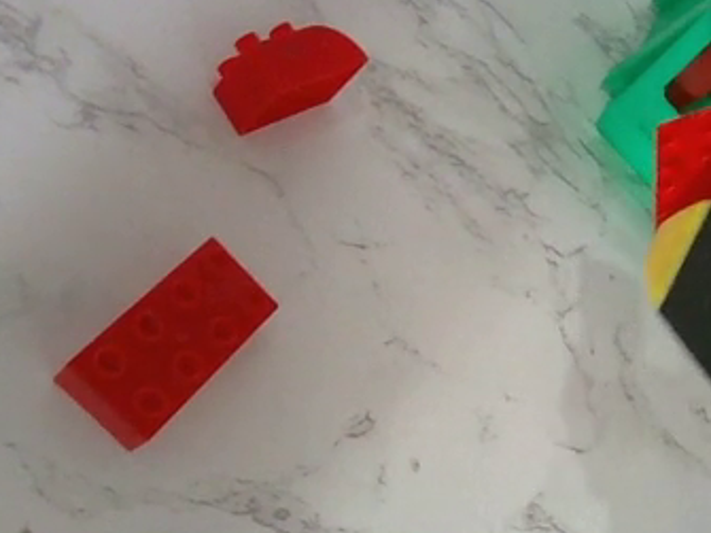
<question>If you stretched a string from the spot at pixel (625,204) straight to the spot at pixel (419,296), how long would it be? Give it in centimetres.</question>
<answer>15.0</answer>
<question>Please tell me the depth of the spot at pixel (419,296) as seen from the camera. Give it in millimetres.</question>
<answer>333</answer>
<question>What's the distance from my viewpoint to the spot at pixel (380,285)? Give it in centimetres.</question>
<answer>32.6</answer>
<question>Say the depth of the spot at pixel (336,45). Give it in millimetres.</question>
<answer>313</answer>
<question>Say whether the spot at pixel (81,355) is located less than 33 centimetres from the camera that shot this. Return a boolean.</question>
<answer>true</answer>
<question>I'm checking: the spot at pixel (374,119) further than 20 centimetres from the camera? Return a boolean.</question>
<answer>true</answer>
